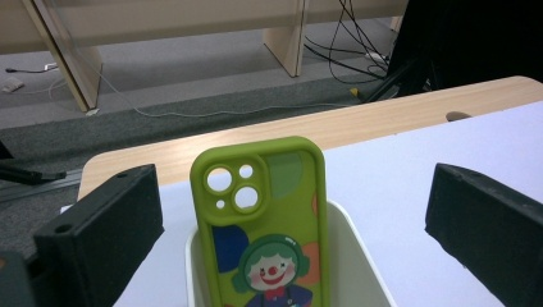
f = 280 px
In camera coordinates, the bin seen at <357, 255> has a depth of 6.3 inches.
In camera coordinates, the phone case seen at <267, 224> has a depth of 6.4 inches.
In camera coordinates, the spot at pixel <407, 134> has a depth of 14.9 inches.
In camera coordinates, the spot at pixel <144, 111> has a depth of 59.3 inches.
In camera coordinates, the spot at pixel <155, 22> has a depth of 52.2 inches.
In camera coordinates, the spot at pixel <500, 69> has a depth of 44.1 inches.
